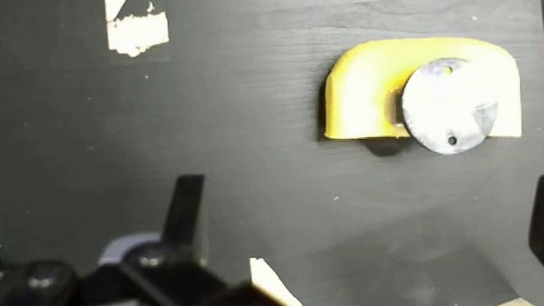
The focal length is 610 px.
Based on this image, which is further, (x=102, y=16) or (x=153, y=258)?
(x=102, y=16)

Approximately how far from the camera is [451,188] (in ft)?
1.734

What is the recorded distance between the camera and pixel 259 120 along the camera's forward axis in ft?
1.668

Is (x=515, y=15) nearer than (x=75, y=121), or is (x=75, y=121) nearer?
(x=75, y=121)

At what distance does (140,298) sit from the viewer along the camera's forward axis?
107 mm

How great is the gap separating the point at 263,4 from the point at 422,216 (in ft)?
0.740

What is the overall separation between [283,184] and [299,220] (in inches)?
1.34

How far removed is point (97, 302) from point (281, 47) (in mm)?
414

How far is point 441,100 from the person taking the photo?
0.448m

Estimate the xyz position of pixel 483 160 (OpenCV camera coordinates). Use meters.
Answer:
(0.182, 0.006, 0.530)

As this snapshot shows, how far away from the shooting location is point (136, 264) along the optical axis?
0.369 feet

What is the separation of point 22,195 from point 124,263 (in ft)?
1.375

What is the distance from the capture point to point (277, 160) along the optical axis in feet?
1.679

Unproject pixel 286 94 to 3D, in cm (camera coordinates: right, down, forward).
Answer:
(1.2, -4.9, 51.0)

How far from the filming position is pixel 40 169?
1.618 ft

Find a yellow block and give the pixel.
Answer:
(368,78)

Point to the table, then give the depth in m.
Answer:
[240, 120], 0.507 m

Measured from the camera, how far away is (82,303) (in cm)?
11.0
